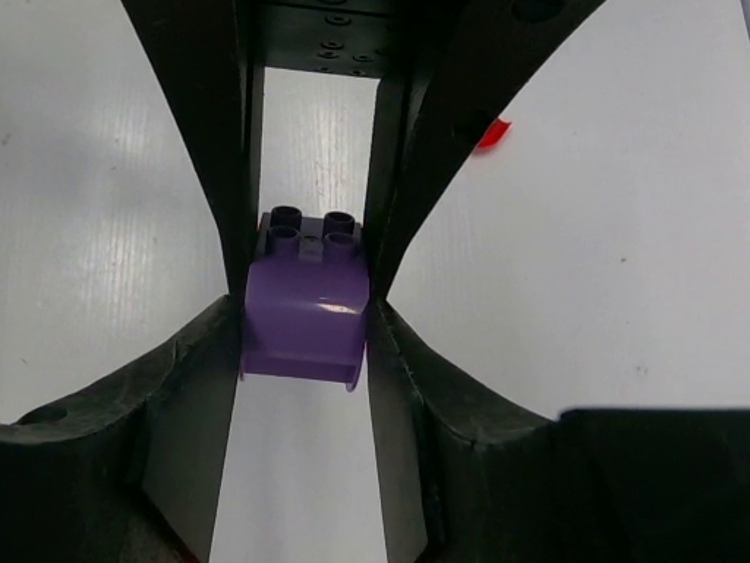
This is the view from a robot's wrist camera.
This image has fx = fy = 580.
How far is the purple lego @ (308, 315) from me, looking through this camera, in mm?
147
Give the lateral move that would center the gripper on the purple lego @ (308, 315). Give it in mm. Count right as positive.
2
